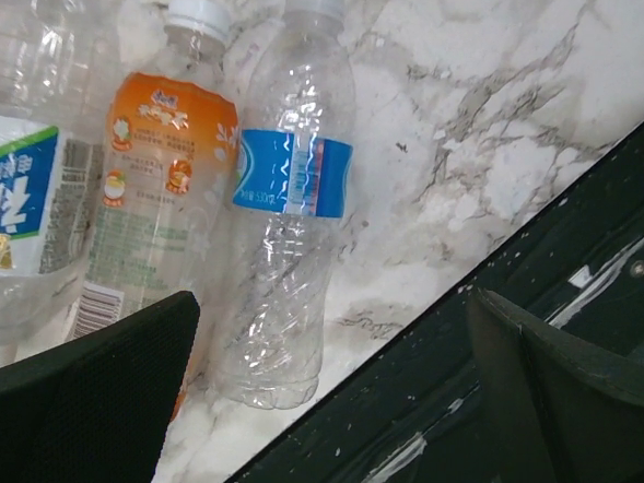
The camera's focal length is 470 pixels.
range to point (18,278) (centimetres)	22.7
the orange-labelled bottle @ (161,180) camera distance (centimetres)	22.4
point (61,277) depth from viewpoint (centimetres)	25.1
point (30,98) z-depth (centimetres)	21.7
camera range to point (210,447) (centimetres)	30.5
